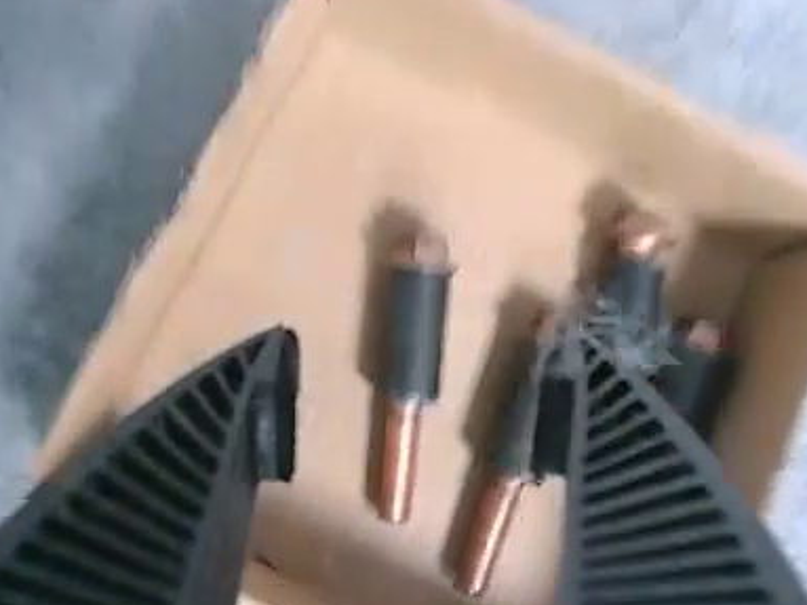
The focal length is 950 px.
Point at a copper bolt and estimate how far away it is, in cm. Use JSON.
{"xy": [500, 496], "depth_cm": 25.5}
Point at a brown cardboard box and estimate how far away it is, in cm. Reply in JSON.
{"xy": [401, 89], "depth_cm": 28.1}
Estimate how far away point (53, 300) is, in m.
0.258
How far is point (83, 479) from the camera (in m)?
0.093
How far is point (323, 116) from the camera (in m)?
0.277
